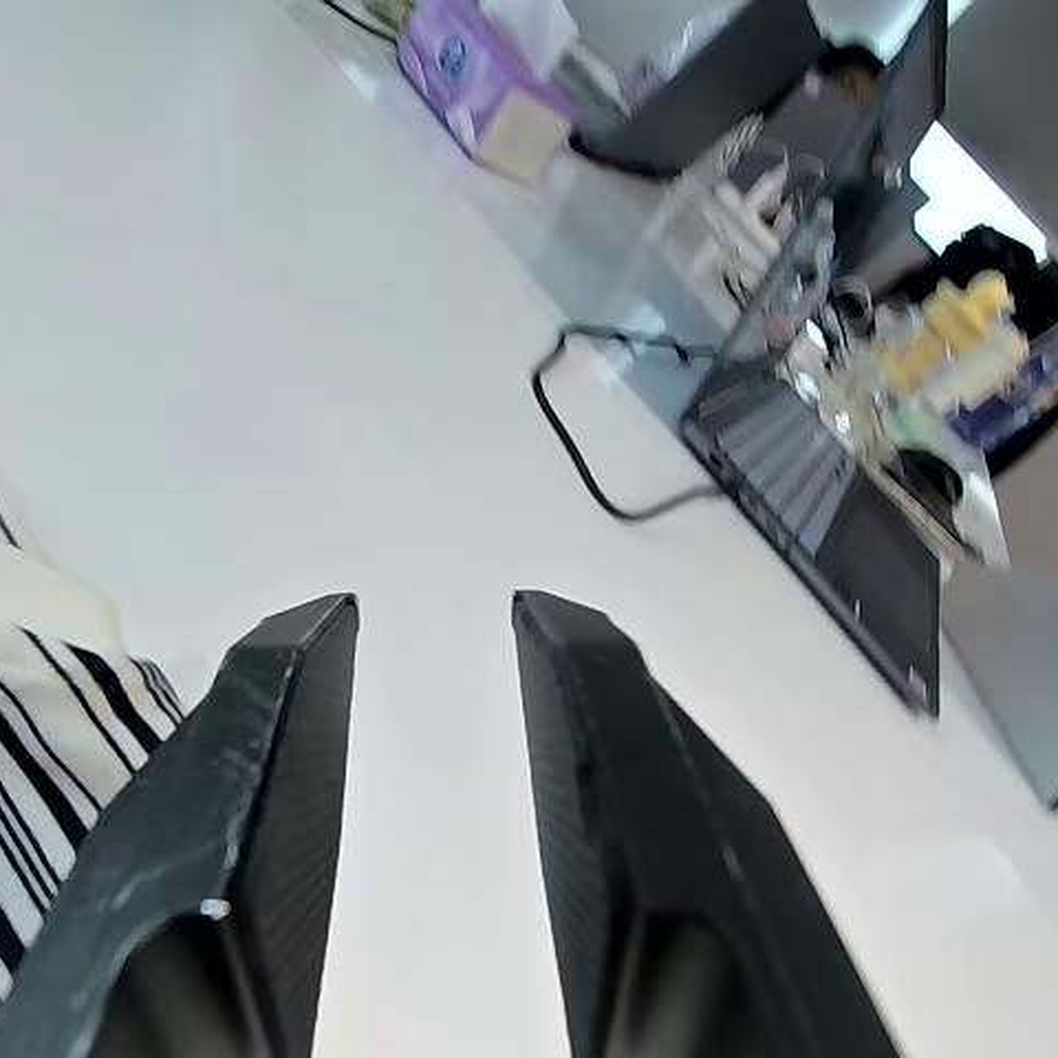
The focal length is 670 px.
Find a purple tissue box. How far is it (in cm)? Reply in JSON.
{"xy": [508, 120], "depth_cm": 53.1}
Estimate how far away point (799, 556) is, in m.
0.450
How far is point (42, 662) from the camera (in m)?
0.157
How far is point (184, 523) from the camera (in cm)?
20.0
